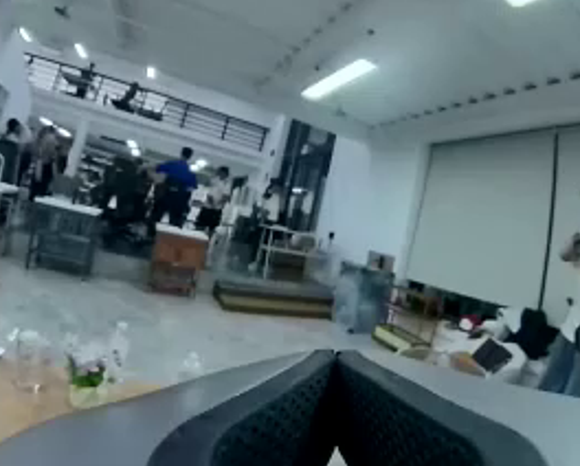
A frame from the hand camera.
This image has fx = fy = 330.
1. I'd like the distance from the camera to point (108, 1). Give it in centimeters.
Around 235.0 centimeters.
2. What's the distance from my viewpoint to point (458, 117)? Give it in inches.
131.9 inches.
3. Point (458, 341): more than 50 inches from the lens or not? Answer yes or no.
Yes.
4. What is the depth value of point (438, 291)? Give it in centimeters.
Depth: 363.8 centimeters.
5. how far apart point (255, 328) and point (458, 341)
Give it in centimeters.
I get 201.5 centimeters.
